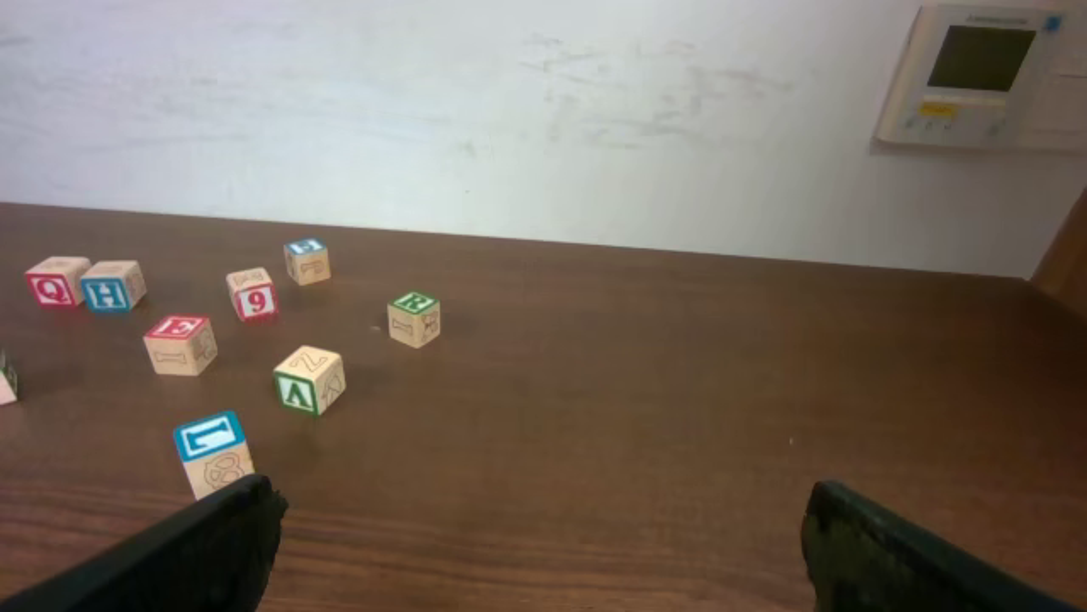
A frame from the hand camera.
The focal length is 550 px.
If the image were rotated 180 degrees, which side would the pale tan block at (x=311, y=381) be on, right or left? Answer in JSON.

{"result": "right"}

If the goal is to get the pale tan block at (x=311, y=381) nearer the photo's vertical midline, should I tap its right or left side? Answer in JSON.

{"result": "left"}

